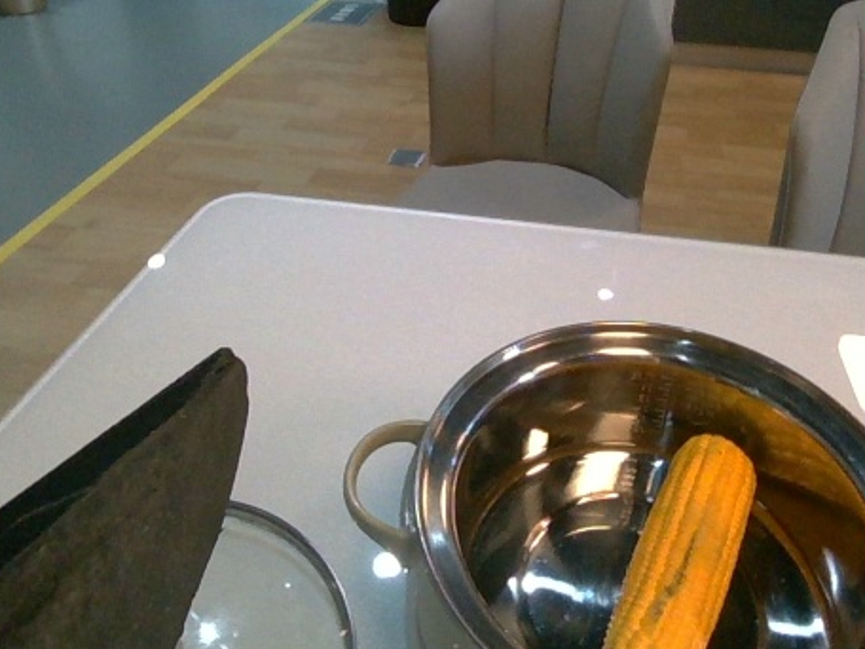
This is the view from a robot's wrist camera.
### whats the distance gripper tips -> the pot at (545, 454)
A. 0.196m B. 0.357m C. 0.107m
B. 0.357m

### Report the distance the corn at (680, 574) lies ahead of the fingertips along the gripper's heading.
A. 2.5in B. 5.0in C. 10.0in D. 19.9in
B. 5.0in

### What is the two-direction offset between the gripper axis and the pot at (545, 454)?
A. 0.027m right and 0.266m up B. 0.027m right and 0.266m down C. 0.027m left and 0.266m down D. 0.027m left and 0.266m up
B. 0.027m right and 0.266m down

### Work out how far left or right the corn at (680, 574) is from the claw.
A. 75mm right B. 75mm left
A. 75mm right

